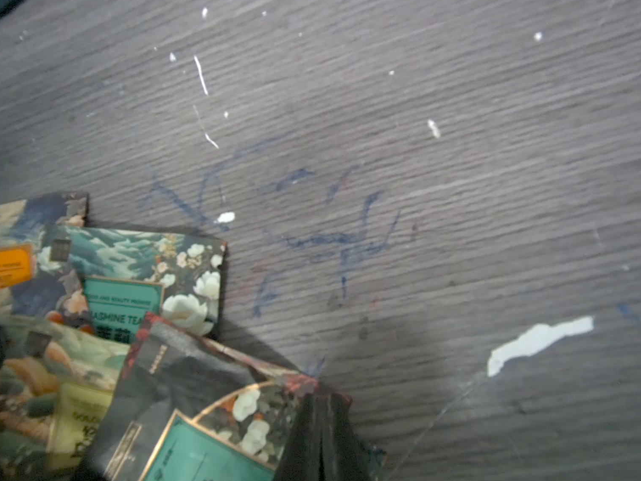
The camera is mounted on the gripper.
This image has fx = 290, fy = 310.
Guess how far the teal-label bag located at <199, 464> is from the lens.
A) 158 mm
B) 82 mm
B) 82 mm

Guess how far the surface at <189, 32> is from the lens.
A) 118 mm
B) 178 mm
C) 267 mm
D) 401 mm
A) 118 mm

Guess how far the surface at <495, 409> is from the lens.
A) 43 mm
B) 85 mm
B) 85 mm

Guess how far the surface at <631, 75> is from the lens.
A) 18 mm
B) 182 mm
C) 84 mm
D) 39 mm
C) 84 mm

